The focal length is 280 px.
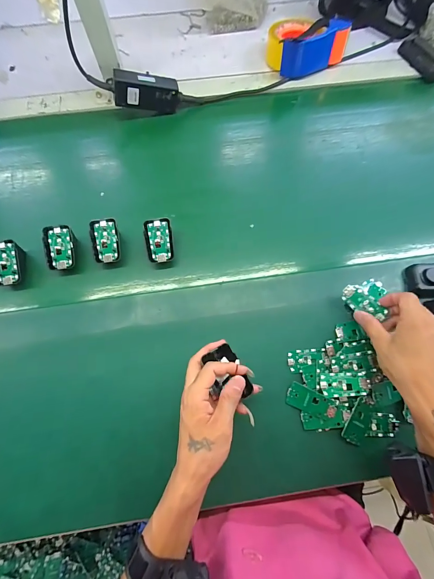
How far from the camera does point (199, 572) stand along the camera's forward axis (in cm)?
26.3

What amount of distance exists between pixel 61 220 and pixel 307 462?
27.17 inches

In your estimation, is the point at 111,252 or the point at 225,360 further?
the point at 111,252

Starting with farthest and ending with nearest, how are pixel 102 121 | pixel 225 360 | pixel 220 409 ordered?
1. pixel 102 121
2. pixel 225 360
3. pixel 220 409

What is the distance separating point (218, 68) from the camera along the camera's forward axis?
597 millimetres

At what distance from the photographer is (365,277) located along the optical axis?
44.1cm

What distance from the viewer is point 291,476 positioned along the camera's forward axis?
0.376 meters

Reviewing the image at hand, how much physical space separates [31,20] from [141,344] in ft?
2.707

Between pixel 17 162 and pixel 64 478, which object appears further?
pixel 17 162

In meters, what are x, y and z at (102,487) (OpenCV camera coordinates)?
(-0.149, 0.256, 0.360)

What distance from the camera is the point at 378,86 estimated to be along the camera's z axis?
25.15 inches

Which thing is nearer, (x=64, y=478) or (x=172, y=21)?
(x=64, y=478)

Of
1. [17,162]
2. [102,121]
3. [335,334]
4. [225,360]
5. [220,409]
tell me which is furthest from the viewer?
[102,121]

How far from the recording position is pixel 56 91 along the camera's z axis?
0.604m

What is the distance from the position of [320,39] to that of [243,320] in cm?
57.4

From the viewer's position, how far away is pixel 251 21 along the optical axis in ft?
2.076

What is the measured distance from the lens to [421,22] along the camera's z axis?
24.65 inches

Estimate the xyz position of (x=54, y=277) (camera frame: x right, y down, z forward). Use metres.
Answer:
(-0.274, -0.020, 0.470)

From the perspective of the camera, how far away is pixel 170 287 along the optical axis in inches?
17.53

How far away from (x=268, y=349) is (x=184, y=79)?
574 millimetres

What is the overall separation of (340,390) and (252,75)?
0.633m

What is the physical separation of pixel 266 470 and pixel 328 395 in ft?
0.432

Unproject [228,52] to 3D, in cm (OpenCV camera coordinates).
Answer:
(2.6, -52.1, 61.1)
